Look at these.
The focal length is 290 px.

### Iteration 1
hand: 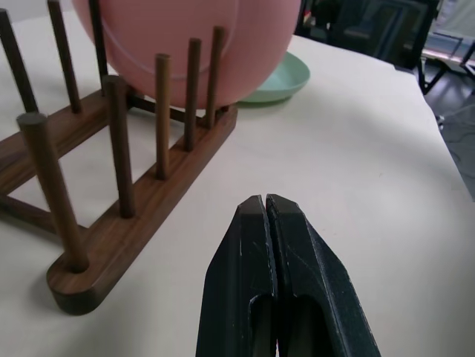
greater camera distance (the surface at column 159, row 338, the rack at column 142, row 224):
the rack at column 142, row 224
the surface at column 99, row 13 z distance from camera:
22.2 cm
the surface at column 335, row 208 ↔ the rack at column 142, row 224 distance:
14.6 cm

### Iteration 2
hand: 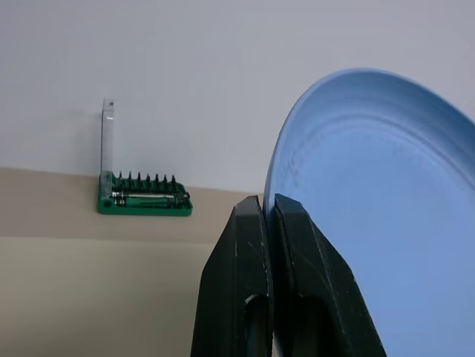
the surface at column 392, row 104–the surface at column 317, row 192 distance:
8.0 cm
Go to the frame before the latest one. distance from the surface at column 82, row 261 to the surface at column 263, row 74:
18.4 cm
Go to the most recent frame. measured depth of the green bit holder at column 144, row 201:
49.8 cm
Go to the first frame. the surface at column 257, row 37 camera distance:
20.7 cm
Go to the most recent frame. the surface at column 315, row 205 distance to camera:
13.0 cm
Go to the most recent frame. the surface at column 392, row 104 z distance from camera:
16.8 cm
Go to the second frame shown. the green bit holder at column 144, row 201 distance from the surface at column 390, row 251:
42.5 cm
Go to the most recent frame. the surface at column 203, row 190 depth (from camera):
64.1 cm
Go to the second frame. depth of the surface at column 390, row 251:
14.1 cm
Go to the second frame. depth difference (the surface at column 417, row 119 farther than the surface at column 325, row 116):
2.9 cm
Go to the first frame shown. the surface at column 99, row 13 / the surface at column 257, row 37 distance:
12.4 cm
